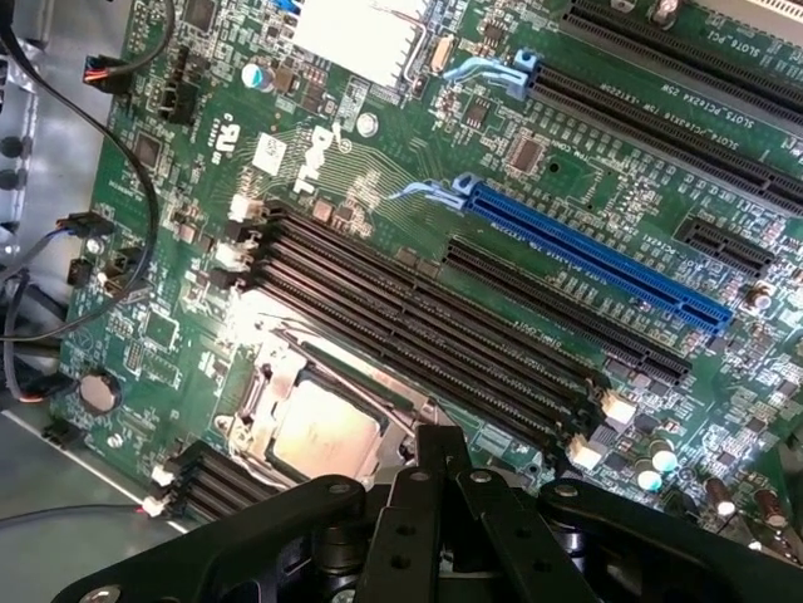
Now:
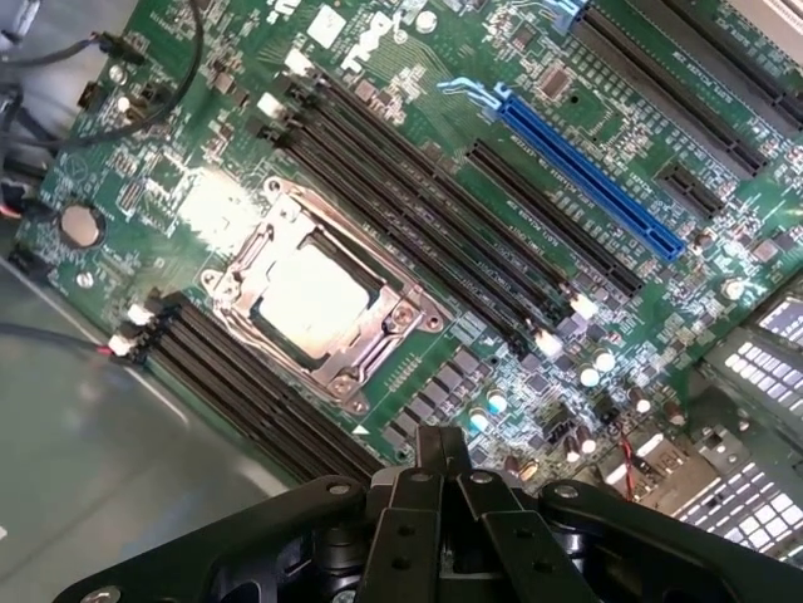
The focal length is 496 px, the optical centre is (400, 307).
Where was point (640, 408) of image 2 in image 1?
[722, 511]
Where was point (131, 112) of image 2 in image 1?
[108, 284]
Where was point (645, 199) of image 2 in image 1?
[669, 261]
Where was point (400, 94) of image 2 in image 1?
[360, 205]
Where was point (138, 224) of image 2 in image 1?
[147, 381]
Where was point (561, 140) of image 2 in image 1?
[547, 221]
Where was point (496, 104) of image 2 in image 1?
[459, 203]
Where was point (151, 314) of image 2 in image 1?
[172, 475]
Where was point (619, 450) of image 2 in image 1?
hidden
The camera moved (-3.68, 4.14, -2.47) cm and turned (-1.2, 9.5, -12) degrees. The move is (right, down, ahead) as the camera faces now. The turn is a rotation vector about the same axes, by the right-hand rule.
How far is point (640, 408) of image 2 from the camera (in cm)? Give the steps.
Match in image 1: (722, 511)
Lens distortion: small
Without the rotation = (722, 511) rotated by (1.2, -9.5, 12) degrees = (571, 532)
Disparity in y = 532 − 408 = 124 px
Pixels from centre = 532 − 307 = 225 px
Depth = (focal length × move down − pixels from centre × move ahead) / disparity = (496 × 4.14 − 225 × (-2.47)) / 124 = (2053.44 − (-555.75)) / 124 = 2609.19 / 124 = 21.0 cm
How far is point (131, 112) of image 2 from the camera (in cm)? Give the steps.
Match in image 1: (108, 284)
Lens distortion: small
Without the rotation = (108, 284) rotated by (1.2, -9.5, 12) degrees = (-2, 193)
Disparity in x = -2 − 131 = -133 px
Pixels from centre = -2 − 400 = -402 px
Depth = (focal length × move right − pixels from centre × move ahead) / disparity = (496 × (-3.68) − (-402) × (-2.47)) / (-133) = (-1825.28 − 992.94) / (-133) = -2818.22 / (-133) = 21.2 cm
